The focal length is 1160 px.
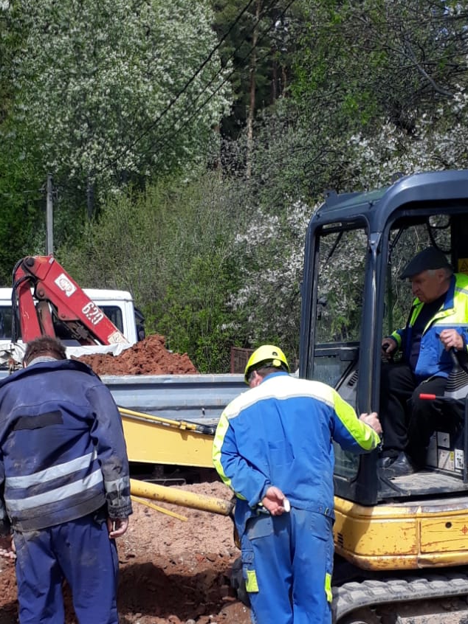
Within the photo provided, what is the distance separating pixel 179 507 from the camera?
736cm

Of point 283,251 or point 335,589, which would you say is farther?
point 283,251

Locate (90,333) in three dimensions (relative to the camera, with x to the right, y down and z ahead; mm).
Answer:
(-1353, 205, 10917)

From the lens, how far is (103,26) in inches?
1442

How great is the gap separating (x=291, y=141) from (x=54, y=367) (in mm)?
16163

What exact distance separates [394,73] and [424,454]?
824 centimetres

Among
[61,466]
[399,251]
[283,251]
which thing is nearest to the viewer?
[61,466]

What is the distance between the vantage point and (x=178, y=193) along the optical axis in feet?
85.3

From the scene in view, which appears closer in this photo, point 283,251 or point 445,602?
point 445,602

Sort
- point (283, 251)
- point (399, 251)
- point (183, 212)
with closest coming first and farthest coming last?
point (399, 251) → point (283, 251) → point (183, 212)

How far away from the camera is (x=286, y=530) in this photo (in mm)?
5938

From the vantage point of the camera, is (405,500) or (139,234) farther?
(139,234)

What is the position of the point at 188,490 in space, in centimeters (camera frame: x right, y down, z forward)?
(-30, 117, 748)

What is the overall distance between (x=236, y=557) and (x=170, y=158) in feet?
100

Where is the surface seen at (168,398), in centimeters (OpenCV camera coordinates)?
(-54, 72, 955)

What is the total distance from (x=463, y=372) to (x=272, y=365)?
3.91ft

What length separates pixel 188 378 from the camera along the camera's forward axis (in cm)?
979

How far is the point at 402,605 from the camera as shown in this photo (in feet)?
21.2

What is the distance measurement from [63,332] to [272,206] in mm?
9939

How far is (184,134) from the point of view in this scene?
37.0 meters

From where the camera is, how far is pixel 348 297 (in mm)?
7089

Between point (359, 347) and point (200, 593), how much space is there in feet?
6.51

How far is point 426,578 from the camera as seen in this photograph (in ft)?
21.7
